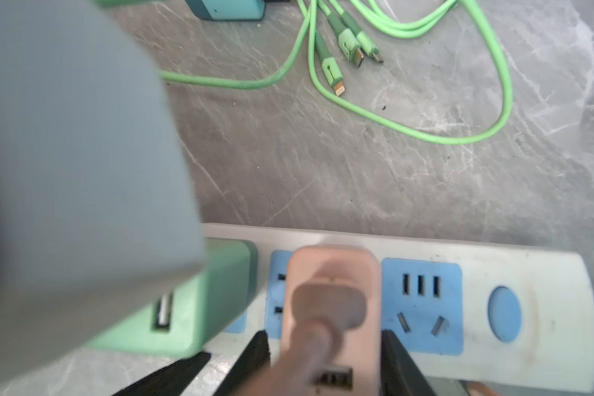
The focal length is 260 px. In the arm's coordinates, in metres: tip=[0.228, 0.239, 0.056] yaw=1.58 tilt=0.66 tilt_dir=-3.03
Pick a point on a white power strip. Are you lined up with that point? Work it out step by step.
White power strip: at (550, 357)
Going straight down, the gripper lands at: (321, 342)
Offset right in the picture: about 0.089 m
Offset up in the picture: about -0.009 m
Picture right, in the arm's axes = (cos(yaw), sin(yaw)) = (cos(1.58), sin(1.58)) = (-0.009, 1.000)
Picture up, in the arm's axes = (-sin(yaw), cos(yaw)) = (-1.000, -0.009)
Move = offset right * picture right + offset up * picture up = 0.089 * (-0.009, 1.000) + (-0.009) * (-1.000, -0.009) = (0.008, 0.089) m
New position = tip + move = (0.228, 0.239) + (0.008, 0.089) = (0.236, 0.328) m
Length of the move = sqrt(0.008^2 + 0.089^2) = 0.089 m
Lined up (within 0.02 m)? 0.089 >= 0.02, so no
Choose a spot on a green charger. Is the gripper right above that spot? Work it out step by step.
Green charger: at (170, 328)
Going straight down, the gripper lands at: (321, 342)
Offset right in the picture: about -0.037 m
Offset up in the picture: about 0.012 m
Picture right, in the arm's axes = (cos(yaw), sin(yaw)) = (cos(1.58), sin(1.58)) = (-0.009, 1.000)
Picture up, in the arm's axes = (-sin(yaw), cos(yaw)) = (-1.000, -0.009)
Move = offset right * picture right + offset up * picture up = -0.037 * (-0.009, 1.000) + 0.012 * (-1.000, -0.009) = (-0.012, -0.037) m
New position = tip + move = (0.228, 0.239) + (-0.012, -0.037) = (0.216, 0.202) m
Length of the move = sqrt((-0.012)^2 + (-0.037)^2) = 0.039 m
Lined up (within 0.02 m)? 0.039 >= 0.02, so no
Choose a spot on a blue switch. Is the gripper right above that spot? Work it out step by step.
Blue switch: at (506, 317)
Going straight down, the gripper lands at: (321, 342)
Offset right in the picture: about 0.074 m
Offset up in the picture: about 0.005 m
Picture right, in the arm's axes = (cos(yaw), sin(yaw)) = (cos(1.58), sin(1.58)) = (-0.009, 1.000)
Picture up, in the arm's axes = (-sin(yaw), cos(yaw)) = (-1.000, -0.009)
Move = offset right * picture right + offset up * picture up = 0.074 * (-0.009, 1.000) + 0.005 * (-1.000, -0.009) = (-0.006, 0.074) m
New position = tip + move = (0.228, 0.239) + (-0.006, 0.074) = (0.222, 0.313) m
Length of the move = sqrt((-0.006)^2 + 0.074^2) = 0.074 m
Lined up (within 0.02 m)? 0.074 >= 0.02, so no
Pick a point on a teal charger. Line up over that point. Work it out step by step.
Teal charger: at (233, 2)
Going straight down, the gripper lands at: (321, 342)
Offset right in the picture: about -0.052 m
Offset up in the picture: about 0.163 m
Picture right, in the arm's axes = (cos(yaw), sin(yaw)) = (cos(1.58), sin(1.58)) = (-0.009, 1.000)
Picture up, in the arm's axes = (-sin(yaw), cos(yaw)) = (-1.000, -0.009)
Move = offset right * picture right + offset up * picture up = -0.052 * (-0.009, 1.000) + 0.163 * (-1.000, -0.009) = (-0.163, -0.053) m
New position = tip + move = (0.228, 0.239) + (-0.163, -0.053) = (0.065, 0.186) m
Length of the move = sqrt((-0.163)^2 + (-0.053)^2) = 0.171 m
Lined up to begin with (within 0.02 m)? 0.171 >= 0.02, so no
